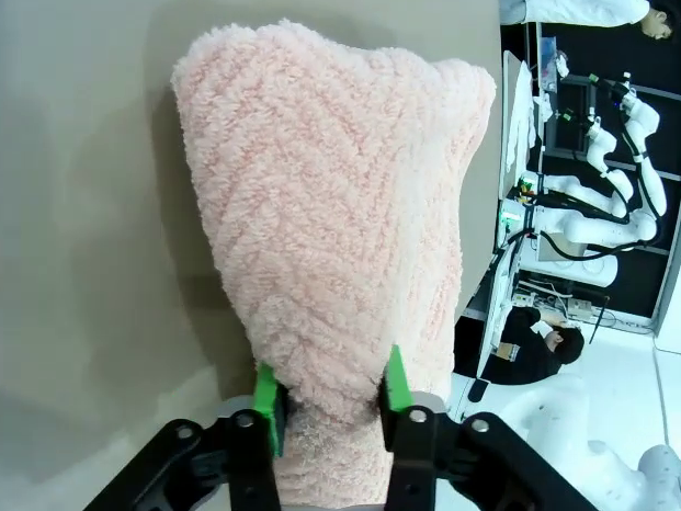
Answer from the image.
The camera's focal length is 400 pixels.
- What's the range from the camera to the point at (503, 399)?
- 62.6 centimeters
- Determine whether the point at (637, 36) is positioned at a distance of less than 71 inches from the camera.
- no
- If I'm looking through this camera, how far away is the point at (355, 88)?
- 10.9 centimeters
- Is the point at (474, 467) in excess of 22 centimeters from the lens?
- no
